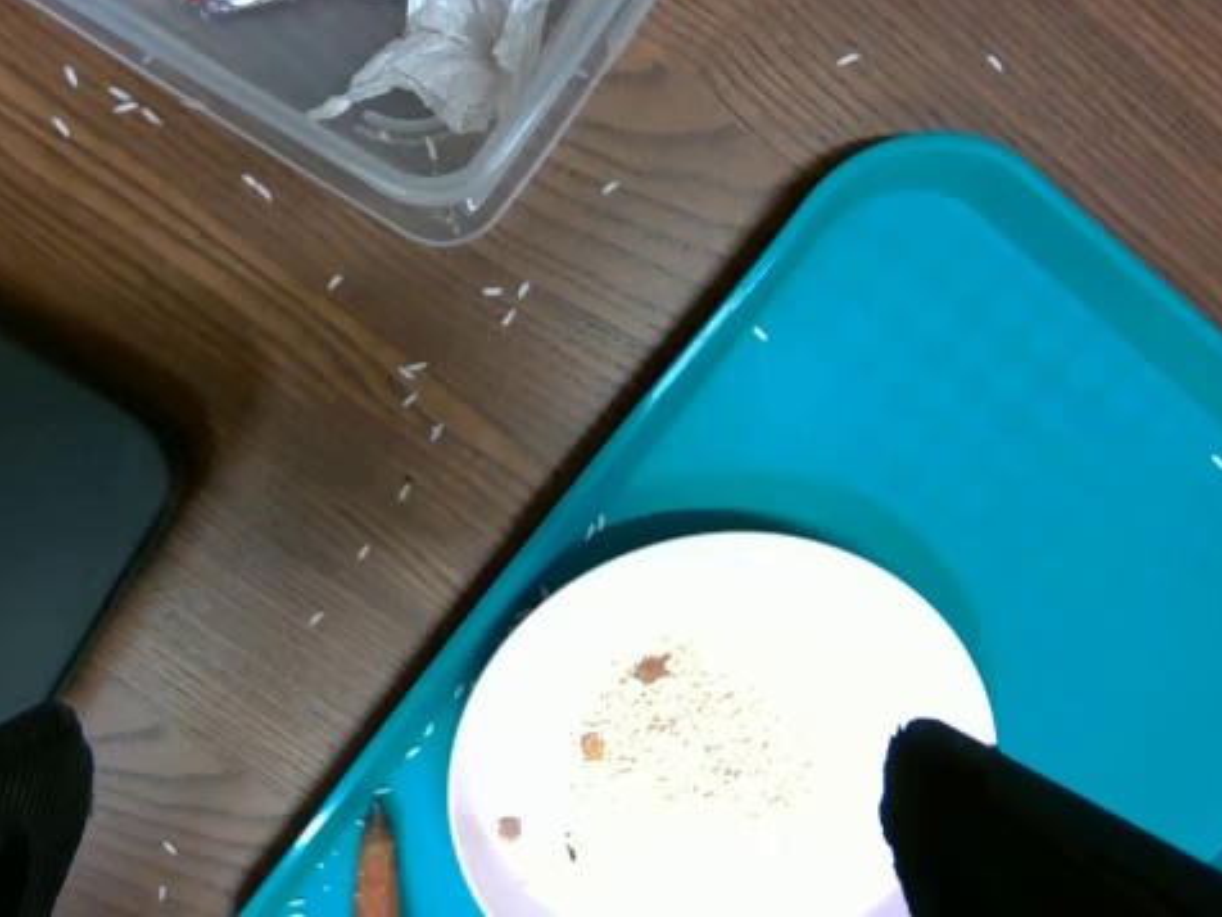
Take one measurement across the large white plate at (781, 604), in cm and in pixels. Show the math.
Actual size ≈ 17.8 cm
Edge pixels: (463, 724), (992, 724)
Size in pixels = 992 - 463 = 529 px
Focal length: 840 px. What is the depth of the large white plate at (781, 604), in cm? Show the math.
Distance = focal length · actual size / size in pixels = 840 · 17.8 / 529 = 28.3 cm
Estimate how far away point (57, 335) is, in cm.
27.2
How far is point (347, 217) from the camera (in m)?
0.265
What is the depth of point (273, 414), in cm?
27.8
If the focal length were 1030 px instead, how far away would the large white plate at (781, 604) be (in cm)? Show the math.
Distance = focal length · actual size / size in pixels = 1030 · 17.8 / 529 = 34.7 cm
